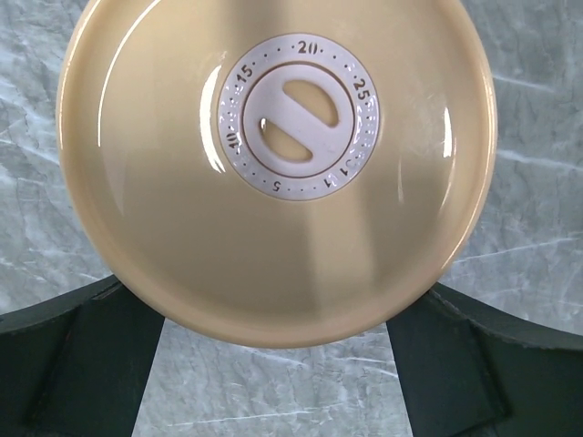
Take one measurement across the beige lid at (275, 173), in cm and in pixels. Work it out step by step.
True size ≈ 10.7 cm
Endpoints: (64, 173), (491, 173)
Apparent size = 491 - 64 = 427 px
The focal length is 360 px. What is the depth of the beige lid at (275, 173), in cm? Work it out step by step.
Depth = focal length · true size / apparent size = 360 · 10.7 / 427 = 9.0 cm
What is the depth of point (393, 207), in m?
0.096
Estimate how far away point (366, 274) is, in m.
0.096
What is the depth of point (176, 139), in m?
0.093
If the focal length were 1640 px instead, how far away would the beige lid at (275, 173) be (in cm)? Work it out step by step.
Depth = focal length · true size / apparent size = 1640 · 10.7 / 427 = 41.1 cm
